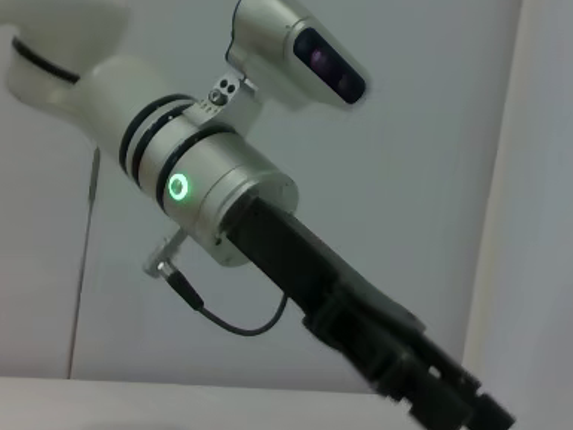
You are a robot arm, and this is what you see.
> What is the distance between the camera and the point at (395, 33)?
Roughly 81 cm
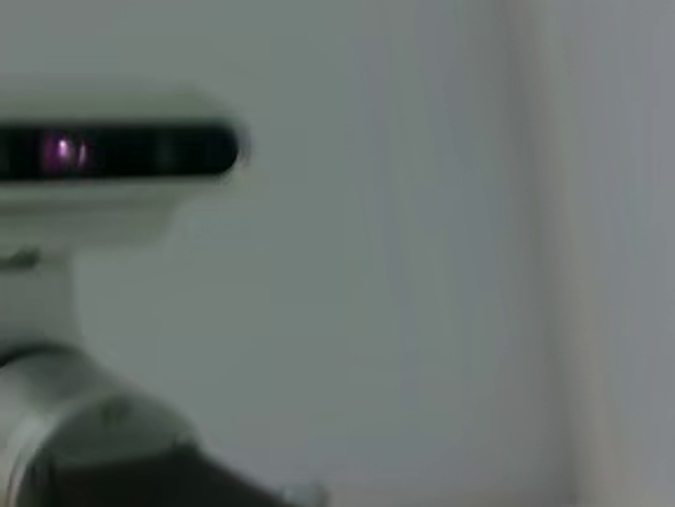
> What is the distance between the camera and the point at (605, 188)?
Roughly 81 cm
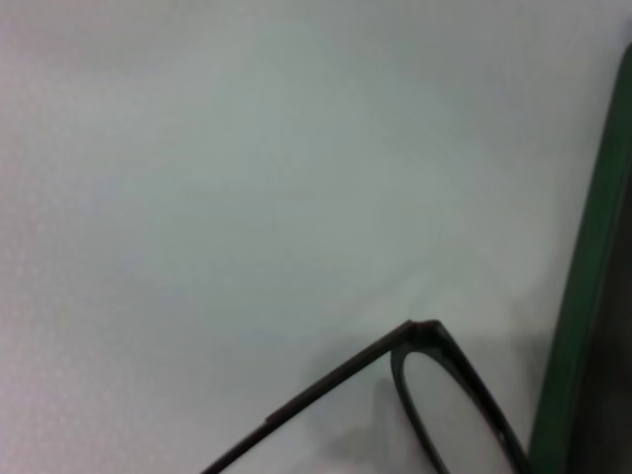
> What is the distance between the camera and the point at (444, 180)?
Roughly 25 cm
